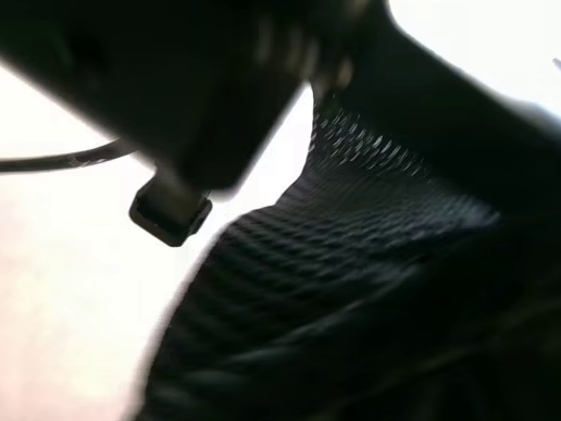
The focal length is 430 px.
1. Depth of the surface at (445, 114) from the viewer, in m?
0.074m
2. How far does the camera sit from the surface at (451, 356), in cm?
5.1cm
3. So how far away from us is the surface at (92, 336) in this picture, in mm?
136mm
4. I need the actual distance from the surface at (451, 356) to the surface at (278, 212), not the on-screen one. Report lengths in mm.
50mm
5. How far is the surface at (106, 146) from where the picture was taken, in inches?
8.4in
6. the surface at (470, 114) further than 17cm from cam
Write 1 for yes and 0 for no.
0
